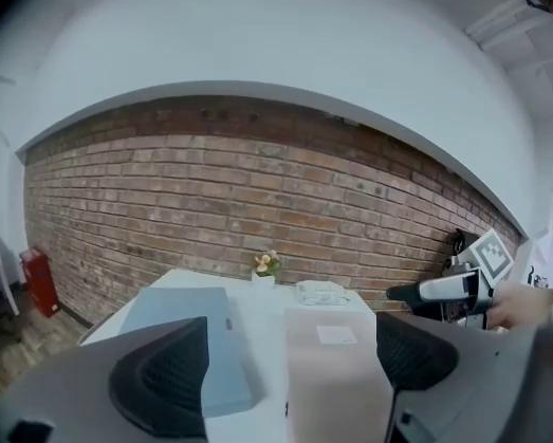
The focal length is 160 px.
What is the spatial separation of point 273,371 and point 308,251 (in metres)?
0.432

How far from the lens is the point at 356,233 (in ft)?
1.965

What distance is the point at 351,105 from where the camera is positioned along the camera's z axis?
417mm

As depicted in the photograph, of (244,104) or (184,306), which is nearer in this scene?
(184,306)

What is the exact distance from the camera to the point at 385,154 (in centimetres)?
55.9

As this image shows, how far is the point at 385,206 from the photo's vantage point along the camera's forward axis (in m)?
0.586

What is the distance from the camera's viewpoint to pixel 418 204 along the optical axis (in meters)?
0.582

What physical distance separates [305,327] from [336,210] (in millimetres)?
432

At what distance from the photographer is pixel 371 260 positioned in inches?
24.12

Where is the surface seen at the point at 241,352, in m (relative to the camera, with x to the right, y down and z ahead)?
(-0.085, 0.287, 0.285)

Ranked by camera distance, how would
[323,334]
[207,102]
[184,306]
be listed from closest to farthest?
[323,334] → [184,306] → [207,102]

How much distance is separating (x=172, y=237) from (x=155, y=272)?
0.662 ft

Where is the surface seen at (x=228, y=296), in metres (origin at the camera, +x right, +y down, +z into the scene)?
(-0.164, 0.248, 0.493)

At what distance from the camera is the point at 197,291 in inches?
15.70

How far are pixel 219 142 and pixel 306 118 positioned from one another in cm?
33.1

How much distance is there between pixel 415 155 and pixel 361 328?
754 millimetres

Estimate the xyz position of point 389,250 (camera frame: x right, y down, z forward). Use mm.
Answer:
(509, 121, 607)

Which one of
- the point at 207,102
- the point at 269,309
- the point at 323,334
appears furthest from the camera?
the point at 207,102

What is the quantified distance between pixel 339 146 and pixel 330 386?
700 millimetres

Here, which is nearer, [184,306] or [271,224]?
[184,306]

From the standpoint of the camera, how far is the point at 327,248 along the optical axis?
0.607 metres

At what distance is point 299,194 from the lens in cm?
58.4
